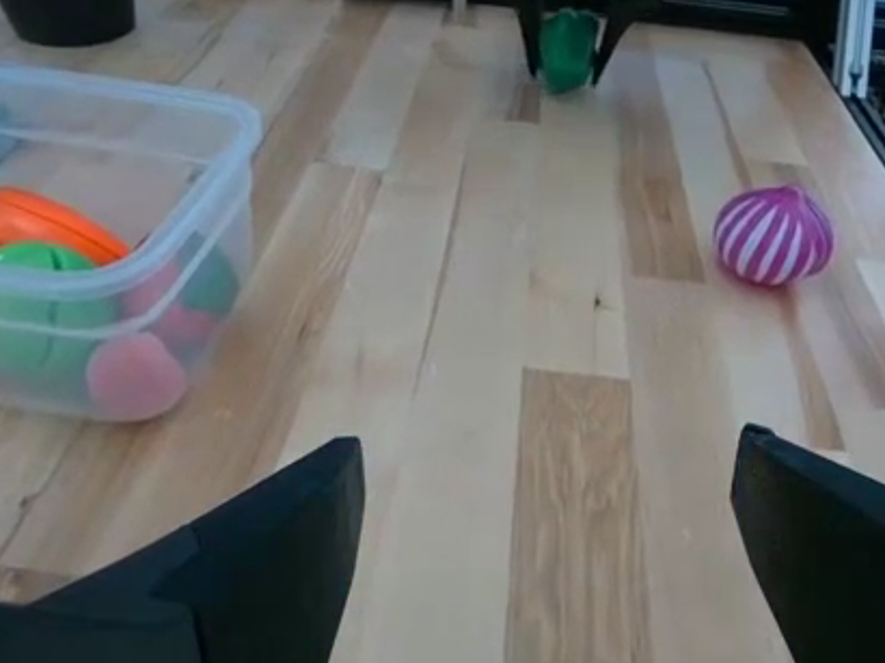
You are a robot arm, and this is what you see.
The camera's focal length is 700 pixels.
If the gripper moves 100 mm in the direction it points, is it still short of the ball at (771, 229), or not?
yes
Camera view: the ball at (771, 229) left or right of the gripper?
The ball at (771, 229)? right.
